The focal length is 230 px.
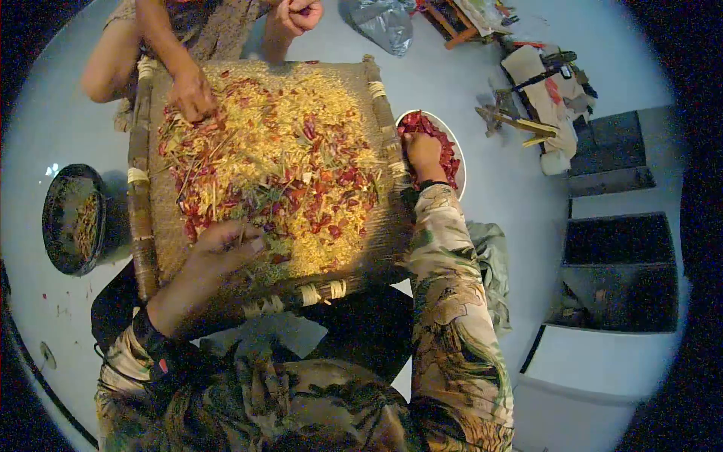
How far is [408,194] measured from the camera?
0.486 metres

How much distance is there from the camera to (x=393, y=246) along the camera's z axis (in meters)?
0.478

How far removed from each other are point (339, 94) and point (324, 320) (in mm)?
526

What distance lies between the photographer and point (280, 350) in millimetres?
353

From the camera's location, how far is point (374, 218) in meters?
0.510

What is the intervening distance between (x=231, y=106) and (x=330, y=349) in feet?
1.760

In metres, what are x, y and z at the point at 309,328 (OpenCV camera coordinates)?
(-0.064, 0.183, 0.375)

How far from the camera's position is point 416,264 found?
0.347 m

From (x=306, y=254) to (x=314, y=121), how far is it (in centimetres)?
29.2

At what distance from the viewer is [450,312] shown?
0.238 metres

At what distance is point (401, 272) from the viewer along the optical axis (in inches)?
17.79

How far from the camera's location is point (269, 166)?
433 mm

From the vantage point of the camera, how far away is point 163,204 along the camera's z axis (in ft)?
1.110

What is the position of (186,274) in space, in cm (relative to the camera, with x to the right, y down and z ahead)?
(-29.7, 9.4, 34.8)

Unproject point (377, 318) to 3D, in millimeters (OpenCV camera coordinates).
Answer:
(60, 181, 417)
